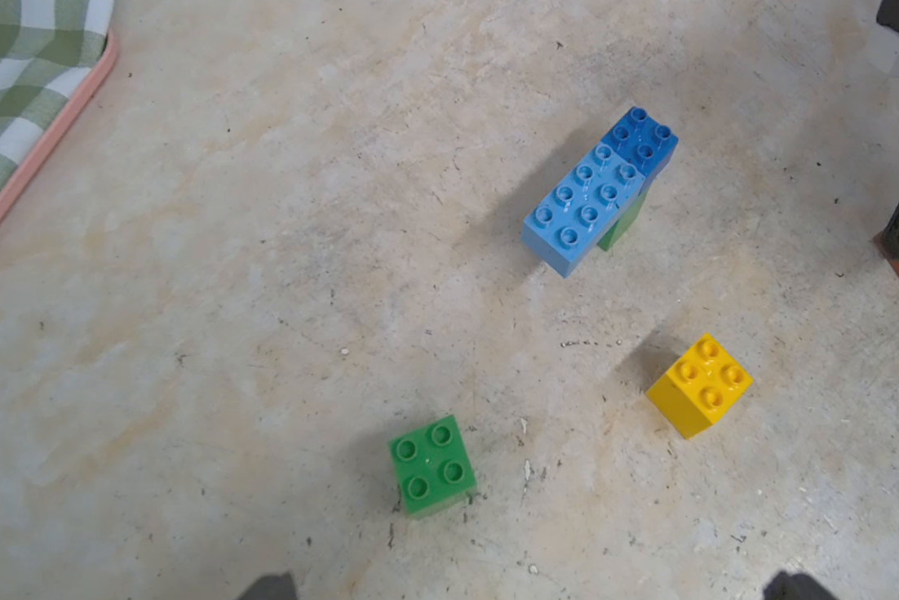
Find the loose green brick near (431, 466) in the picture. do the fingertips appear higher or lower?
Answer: Lower
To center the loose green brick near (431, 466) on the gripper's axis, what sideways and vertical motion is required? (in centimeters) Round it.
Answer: Left 4 cm and down 9 cm
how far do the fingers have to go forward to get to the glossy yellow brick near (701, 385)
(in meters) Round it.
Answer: 0.15 m
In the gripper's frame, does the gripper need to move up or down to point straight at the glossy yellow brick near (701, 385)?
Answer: Down
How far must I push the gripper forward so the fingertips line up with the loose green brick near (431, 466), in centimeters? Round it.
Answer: 12 cm
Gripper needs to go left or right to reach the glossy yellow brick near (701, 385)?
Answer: Right
